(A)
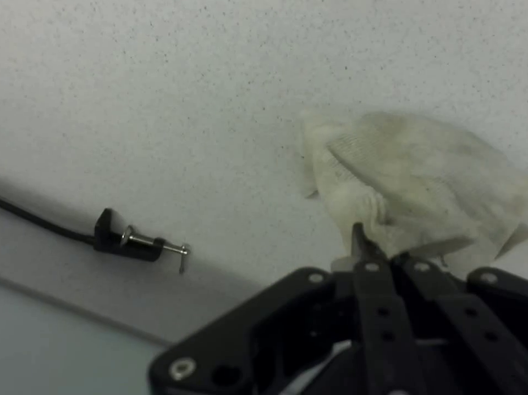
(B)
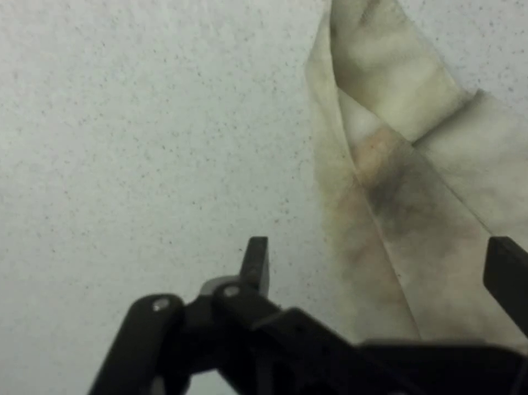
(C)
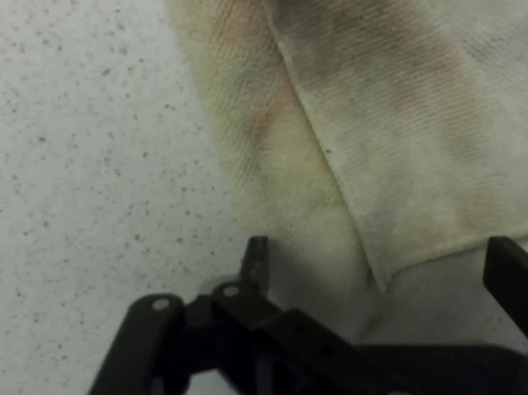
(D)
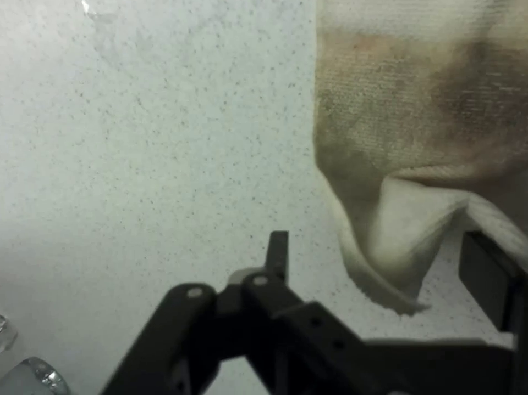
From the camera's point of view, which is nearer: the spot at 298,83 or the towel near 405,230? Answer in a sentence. The towel near 405,230 sits closer.
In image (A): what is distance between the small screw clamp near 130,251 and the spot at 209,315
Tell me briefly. Looks like 5.3 inches.
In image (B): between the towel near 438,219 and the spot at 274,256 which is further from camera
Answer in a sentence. That would be the spot at 274,256.
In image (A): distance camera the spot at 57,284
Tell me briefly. Estimated at 19.7 inches.
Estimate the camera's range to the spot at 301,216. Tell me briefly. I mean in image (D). 9.8 inches from the camera.
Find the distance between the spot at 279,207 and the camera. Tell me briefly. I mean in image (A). Roughly 18.5 inches.
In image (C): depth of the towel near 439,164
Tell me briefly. 6.6 inches.
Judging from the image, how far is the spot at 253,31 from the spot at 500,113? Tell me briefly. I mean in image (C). Roughly 4.2 inches.
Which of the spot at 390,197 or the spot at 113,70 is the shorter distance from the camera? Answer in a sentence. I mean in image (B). It looks like the spot at 390,197 is nearer.
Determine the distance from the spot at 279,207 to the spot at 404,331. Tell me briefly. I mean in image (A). roughly 15.1 inches
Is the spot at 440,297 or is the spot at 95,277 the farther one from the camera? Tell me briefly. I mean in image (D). the spot at 95,277
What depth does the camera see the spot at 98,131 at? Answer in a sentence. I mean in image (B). The camera is 12.6 inches from the spot at 98,131.
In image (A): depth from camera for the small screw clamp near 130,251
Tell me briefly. Somewhere near 21.5 inches.
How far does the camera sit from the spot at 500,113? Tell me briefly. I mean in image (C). Approximately 6.3 inches.
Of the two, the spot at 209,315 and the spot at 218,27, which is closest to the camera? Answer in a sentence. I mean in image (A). That would be the spot at 218,27.
